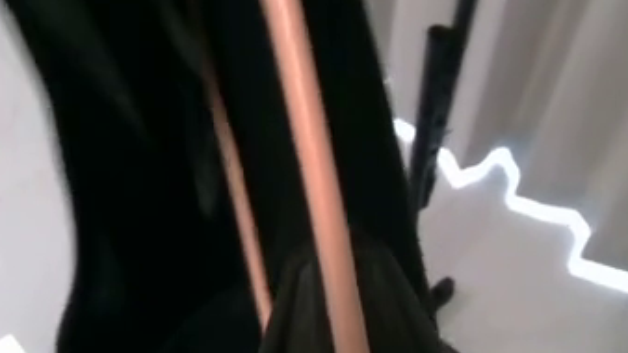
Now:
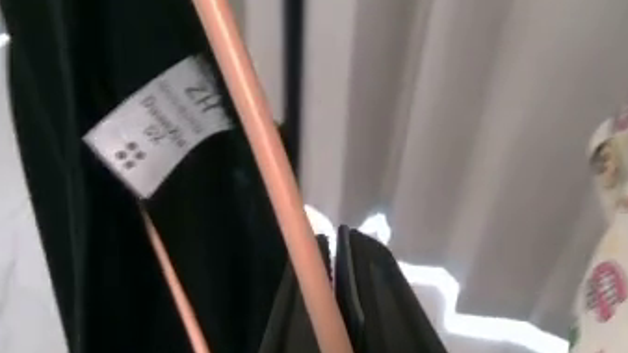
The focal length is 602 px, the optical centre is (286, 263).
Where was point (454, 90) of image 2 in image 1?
[626, 11]
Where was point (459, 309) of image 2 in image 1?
[586, 254]
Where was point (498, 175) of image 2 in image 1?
out of view
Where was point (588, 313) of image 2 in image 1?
out of view
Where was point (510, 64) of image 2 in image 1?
out of view
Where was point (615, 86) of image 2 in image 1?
out of view
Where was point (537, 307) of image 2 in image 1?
out of view
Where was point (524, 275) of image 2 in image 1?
out of view
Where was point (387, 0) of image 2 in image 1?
out of view
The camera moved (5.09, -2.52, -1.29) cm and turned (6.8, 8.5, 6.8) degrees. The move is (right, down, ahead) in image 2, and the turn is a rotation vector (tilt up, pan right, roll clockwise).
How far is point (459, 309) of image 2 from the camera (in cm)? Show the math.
Same point in image 1: (586, 254)
Lens distortion: small
Without the rotation = (586, 254) rotated by (-6.8, -8.5, -6.8) degrees = (483, 296)
Disparity in x = 483 − 459 = 24 px
Pixels from centre = 483 − 286 = 197 px
Depth = (focal length × move right − pixels from centre × move ahead) / disparity = (602 × 5.09 − 197 × (-1.29)) / 24 = (3064.18 − (-254.13)) / 24 = 3318.31 / 24 = 138.3 cm
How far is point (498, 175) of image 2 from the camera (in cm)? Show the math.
Same point in image 1: out of view, so can't triangulate
Depth ≈ 116.5 cm
